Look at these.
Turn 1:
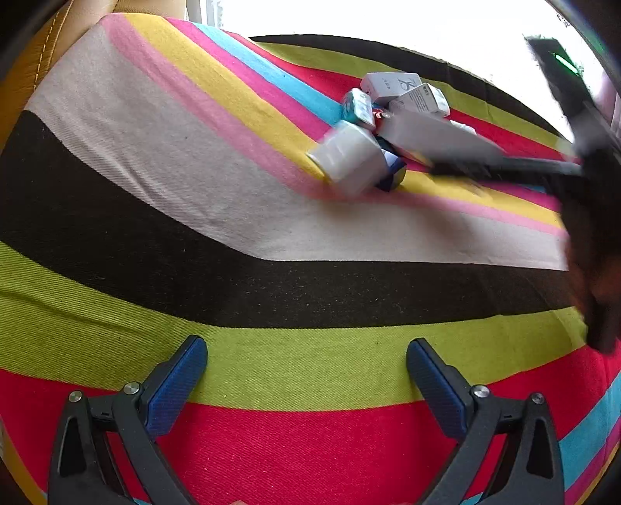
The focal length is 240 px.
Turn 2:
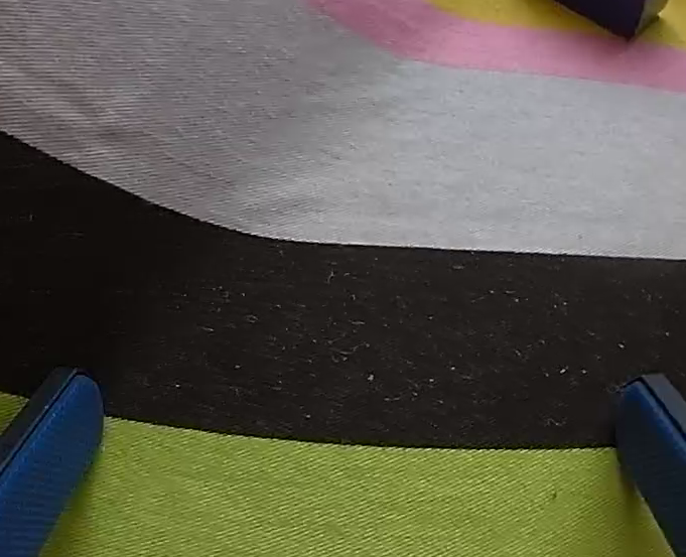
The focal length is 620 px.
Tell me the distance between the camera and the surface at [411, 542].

10.4 centimetres.

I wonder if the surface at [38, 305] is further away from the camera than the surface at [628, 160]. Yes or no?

No.

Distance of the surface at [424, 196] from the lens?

13.8 centimetres.

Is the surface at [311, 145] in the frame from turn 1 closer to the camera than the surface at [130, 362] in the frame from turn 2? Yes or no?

No.

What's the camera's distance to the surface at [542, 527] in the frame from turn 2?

10.5 centimetres.

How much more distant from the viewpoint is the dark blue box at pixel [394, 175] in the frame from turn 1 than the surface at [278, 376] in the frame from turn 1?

7.5 centimetres.

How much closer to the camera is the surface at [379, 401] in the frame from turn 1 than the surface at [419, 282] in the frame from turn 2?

3.3 centimetres.

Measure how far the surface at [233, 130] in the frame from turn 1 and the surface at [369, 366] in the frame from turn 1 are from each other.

16.1 centimetres.

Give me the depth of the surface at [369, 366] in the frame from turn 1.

10.7 centimetres.

